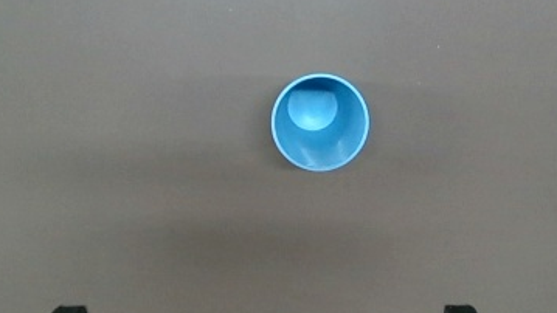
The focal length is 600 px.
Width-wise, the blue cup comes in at 3 inches.
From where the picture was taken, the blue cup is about 23 inches away.
